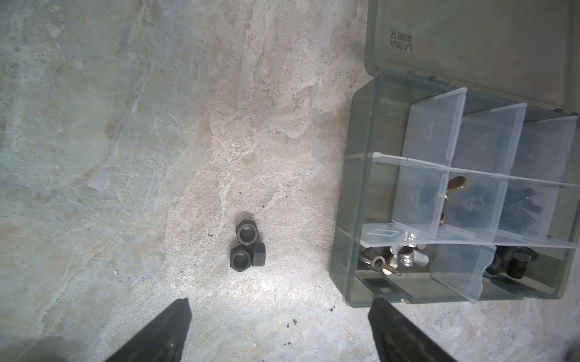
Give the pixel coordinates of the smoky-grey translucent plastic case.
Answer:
(348, 204)

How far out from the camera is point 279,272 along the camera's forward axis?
0.22 metres

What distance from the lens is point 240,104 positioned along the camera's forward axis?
18.9 centimetres

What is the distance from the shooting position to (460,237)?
0.21 metres

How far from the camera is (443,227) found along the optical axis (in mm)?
237

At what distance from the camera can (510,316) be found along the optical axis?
314 mm

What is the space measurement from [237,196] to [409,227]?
18.5cm

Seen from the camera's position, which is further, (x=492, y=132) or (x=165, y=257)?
(x=492, y=132)

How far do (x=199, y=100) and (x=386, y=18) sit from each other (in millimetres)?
206

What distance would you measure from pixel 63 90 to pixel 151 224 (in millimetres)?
119

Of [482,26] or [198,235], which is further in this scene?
[482,26]

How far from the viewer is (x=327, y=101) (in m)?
0.21

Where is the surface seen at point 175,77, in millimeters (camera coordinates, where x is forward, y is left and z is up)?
(175, 91, 93)

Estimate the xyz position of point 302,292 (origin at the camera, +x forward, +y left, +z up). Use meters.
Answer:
(0.230, -0.025, -0.106)

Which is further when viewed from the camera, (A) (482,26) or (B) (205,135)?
(A) (482,26)

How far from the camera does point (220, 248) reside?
203 millimetres

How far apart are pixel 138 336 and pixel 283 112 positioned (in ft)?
0.60

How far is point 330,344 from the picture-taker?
9.72 inches
